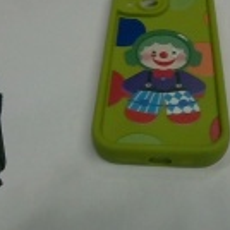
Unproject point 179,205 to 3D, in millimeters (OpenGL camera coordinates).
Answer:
(33, -45, -191)

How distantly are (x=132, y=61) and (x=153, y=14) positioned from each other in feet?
0.15

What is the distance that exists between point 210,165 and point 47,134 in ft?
0.31

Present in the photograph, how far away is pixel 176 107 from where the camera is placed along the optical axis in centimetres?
21.1

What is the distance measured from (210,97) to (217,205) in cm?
6.2

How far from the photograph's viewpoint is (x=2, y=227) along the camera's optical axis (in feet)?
0.63

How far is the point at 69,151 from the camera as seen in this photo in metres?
0.21

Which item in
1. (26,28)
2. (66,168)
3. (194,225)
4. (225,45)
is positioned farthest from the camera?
(26,28)

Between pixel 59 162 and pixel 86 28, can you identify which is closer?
pixel 59 162

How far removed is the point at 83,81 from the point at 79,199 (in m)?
0.08

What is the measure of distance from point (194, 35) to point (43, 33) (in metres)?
0.11

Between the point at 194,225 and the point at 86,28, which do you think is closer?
the point at 194,225

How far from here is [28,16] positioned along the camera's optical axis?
28.3cm

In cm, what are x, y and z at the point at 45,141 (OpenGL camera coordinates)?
(-3.9, -1.5, -21.8)

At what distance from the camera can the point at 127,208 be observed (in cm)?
19.2

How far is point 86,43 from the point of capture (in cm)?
26.2

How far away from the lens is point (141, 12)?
0.26m

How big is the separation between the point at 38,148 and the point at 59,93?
39 millimetres

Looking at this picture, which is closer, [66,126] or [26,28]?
[66,126]

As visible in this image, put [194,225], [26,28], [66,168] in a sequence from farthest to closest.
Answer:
[26,28] > [66,168] > [194,225]

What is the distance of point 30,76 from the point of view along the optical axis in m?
0.25

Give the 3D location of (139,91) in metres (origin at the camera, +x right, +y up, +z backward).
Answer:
(0.015, 0.014, -0.219)

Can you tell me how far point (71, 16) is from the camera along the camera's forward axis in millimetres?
280
